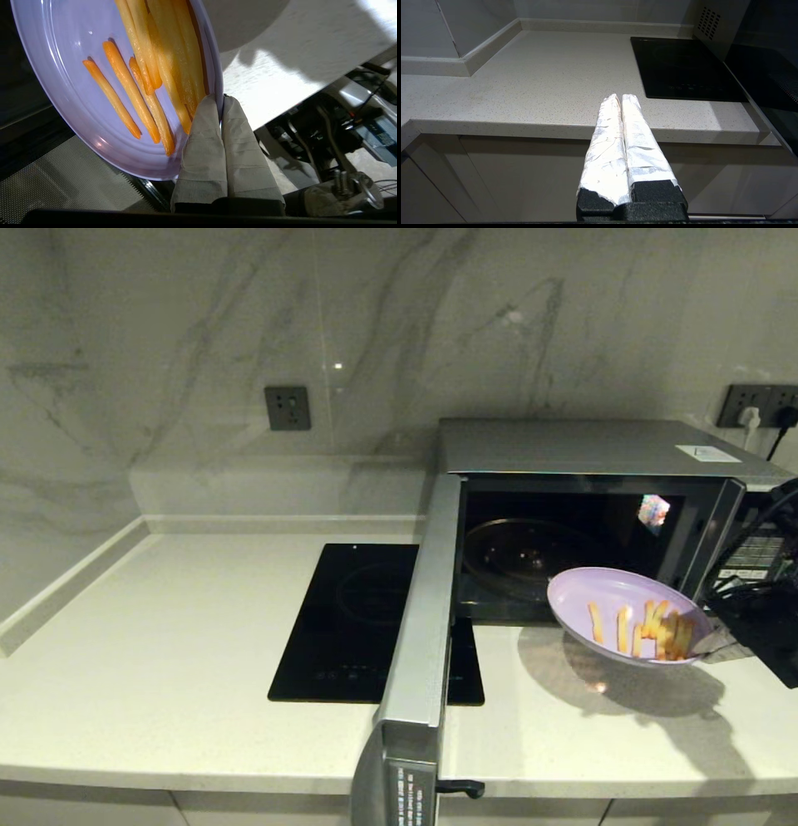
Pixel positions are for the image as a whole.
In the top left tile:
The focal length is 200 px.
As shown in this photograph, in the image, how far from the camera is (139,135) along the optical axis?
198mm

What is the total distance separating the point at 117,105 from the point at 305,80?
199 millimetres

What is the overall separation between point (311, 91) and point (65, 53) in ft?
0.83

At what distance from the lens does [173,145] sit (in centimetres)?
18.0

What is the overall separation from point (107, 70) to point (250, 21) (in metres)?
0.15

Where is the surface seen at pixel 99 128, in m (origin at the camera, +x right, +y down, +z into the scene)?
(-0.106, 0.017, 0.211)

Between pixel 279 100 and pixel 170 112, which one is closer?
pixel 170 112

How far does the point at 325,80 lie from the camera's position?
0.670ft

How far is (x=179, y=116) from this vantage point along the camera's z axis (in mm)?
157

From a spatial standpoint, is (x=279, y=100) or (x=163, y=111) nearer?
(x=163, y=111)

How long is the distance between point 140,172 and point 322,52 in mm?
214

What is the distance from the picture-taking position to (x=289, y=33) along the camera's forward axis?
7.85 inches

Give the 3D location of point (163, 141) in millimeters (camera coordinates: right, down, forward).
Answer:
(-32, 26, 179)

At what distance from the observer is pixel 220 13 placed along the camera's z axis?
21.8 centimetres

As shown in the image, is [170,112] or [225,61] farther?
[225,61]

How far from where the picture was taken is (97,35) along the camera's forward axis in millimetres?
176

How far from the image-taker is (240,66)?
0.784 ft
